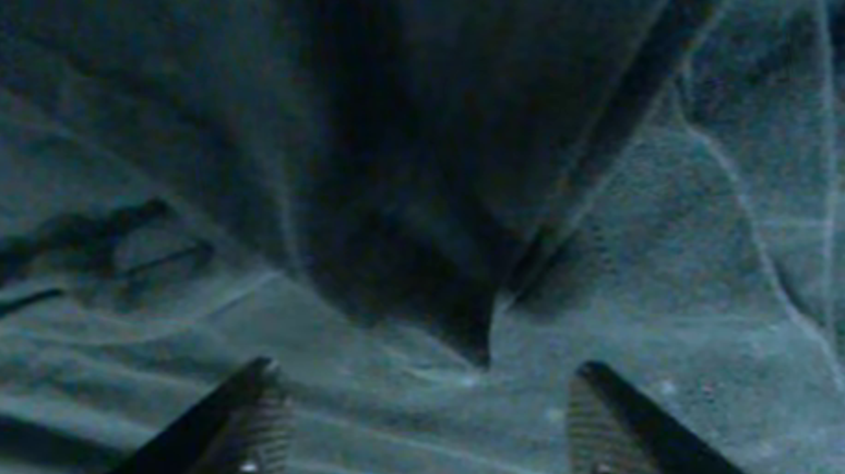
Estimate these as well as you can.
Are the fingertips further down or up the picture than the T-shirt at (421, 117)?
down
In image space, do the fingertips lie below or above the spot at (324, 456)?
above
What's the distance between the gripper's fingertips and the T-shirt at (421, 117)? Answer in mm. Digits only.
44
